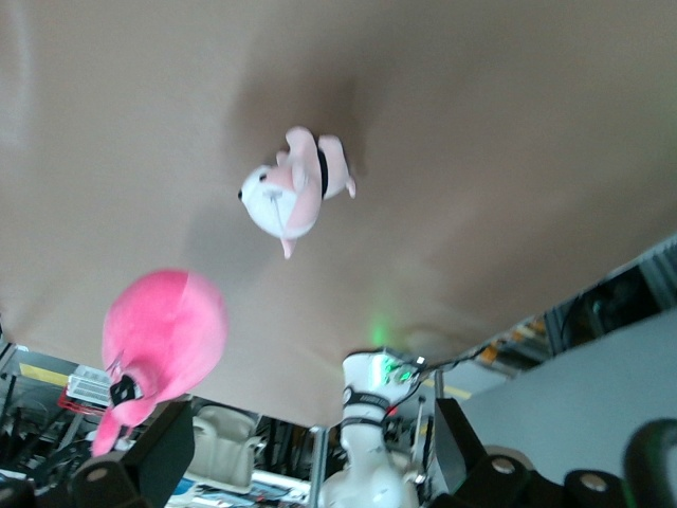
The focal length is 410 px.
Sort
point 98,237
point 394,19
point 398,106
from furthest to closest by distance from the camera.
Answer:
point 98,237
point 398,106
point 394,19

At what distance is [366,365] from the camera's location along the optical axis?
3.764ft

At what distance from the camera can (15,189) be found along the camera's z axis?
0.81 m

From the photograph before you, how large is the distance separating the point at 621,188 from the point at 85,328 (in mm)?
1402

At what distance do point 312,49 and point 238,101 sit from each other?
5.59 inches

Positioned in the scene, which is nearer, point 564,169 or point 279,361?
point 564,169

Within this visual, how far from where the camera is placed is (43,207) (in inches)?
33.18

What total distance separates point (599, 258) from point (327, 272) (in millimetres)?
547

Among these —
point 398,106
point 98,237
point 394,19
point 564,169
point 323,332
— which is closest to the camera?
point 394,19

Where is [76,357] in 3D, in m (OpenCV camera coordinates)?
(-0.918, 0.353, 1.409)

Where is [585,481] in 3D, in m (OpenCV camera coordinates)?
(0.057, 0.053, 0.095)

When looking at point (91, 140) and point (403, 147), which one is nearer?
point (403, 147)

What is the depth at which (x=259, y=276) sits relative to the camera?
947mm

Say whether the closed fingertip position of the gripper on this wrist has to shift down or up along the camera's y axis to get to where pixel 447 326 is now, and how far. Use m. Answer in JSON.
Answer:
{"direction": "down", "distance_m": 0.117}

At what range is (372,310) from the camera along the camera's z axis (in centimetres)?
100.1

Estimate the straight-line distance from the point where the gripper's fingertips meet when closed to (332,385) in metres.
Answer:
1.26

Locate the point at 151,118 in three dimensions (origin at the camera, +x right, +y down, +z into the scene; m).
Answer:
(-0.305, -0.222, 0.656)

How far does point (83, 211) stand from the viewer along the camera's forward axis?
2.751ft

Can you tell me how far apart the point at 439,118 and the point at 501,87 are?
92 mm

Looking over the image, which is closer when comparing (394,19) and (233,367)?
(394,19)

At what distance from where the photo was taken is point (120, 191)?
30.96 inches

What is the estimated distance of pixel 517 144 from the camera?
0.63 meters

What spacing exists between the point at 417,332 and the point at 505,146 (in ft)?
1.86

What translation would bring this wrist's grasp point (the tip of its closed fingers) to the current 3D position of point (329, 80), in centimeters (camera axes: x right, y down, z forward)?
(-0.6, -30.8, 41.7)

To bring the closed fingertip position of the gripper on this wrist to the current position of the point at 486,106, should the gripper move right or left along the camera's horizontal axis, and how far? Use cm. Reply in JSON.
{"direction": "right", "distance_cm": 21.9}

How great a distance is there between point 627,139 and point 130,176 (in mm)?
829

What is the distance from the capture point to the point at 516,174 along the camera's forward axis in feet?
2.19
